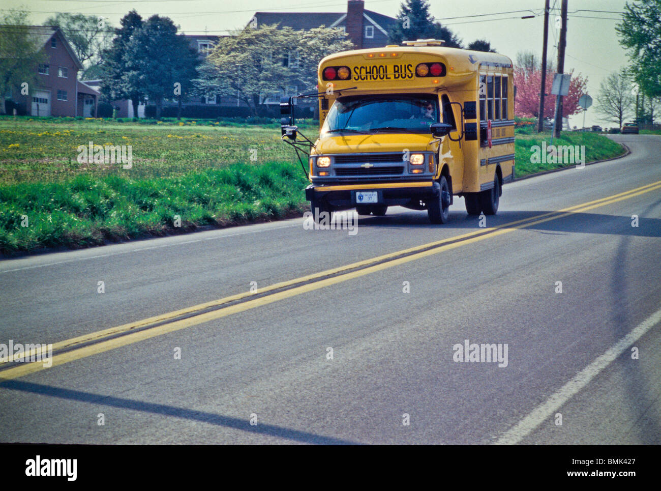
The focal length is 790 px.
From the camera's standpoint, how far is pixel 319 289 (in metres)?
8.37

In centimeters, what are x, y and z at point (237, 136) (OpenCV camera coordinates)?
(-584, -685, 4959)

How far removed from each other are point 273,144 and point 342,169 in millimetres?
27381

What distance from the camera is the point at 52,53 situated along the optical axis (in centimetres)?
7400

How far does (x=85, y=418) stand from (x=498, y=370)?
2.86 meters

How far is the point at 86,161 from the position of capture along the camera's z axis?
88.6 feet

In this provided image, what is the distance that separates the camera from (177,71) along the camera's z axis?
78.4 meters

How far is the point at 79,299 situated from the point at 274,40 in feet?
238

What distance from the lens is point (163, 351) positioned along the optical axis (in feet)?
19.8

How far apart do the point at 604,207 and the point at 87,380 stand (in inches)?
545

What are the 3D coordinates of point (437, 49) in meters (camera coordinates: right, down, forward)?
(1.94, -3.57, 14.42)

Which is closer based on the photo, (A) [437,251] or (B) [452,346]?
(B) [452,346]

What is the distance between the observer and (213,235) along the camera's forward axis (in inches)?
519

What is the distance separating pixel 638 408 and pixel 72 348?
408 cm

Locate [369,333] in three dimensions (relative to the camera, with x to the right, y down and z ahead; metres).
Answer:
(0.33, 0.74, 6.62)

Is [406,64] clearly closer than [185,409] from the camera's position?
No

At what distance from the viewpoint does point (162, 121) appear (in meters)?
72.2

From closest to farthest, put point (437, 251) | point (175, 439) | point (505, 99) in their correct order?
point (175, 439)
point (437, 251)
point (505, 99)

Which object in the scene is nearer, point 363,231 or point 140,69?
point 363,231

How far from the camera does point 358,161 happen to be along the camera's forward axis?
1384 centimetres

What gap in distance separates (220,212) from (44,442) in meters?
11.0

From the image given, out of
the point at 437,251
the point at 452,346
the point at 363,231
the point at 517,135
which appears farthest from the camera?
the point at 517,135

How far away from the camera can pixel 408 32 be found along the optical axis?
69688 millimetres
